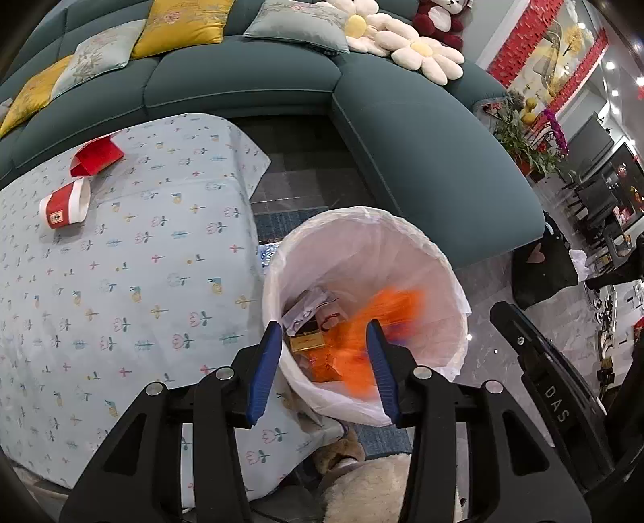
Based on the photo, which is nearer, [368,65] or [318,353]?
[318,353]

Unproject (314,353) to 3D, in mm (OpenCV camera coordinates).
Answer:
(-14, 155, 397)

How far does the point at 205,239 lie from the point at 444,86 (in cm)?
137.9

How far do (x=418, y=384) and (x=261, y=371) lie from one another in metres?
0.056

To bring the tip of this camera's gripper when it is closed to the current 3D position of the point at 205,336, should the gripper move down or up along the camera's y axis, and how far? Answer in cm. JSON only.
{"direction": "down", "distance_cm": 3.9}

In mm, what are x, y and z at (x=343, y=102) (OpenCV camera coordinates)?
(69, -537, 712)

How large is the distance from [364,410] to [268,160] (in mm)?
531

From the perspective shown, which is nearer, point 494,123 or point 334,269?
point 334,269

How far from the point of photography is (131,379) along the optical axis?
0.567ft

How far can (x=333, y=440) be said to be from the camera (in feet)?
0.856

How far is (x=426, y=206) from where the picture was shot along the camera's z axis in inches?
20.16

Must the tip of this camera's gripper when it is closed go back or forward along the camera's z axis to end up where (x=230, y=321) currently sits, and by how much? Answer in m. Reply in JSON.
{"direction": "forward", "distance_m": 0.099}

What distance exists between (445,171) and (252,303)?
54.3 cm

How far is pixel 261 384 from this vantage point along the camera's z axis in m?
0.081

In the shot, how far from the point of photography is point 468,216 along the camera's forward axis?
0.502m

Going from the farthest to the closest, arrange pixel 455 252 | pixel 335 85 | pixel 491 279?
pixel 491 279 > pixel 335 85 > pixel 455 252

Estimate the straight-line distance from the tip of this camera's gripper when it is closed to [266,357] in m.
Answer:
0.044

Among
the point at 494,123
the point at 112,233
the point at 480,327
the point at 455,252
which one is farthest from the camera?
the point at 494,123

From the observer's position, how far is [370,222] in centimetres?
31.0

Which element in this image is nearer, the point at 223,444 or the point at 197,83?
the point at 223,444

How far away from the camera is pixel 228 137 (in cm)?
34.8

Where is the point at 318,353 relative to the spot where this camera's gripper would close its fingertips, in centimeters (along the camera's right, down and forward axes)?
(-0.7, 12.0, 26.6)

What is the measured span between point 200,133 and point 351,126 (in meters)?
0.504

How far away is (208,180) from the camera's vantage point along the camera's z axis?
0.974 ft

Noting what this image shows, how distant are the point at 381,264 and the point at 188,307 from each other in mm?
280

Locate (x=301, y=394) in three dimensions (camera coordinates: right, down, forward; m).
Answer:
(-0.018, 0.113, 0.189)

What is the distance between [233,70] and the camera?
1.941 feet
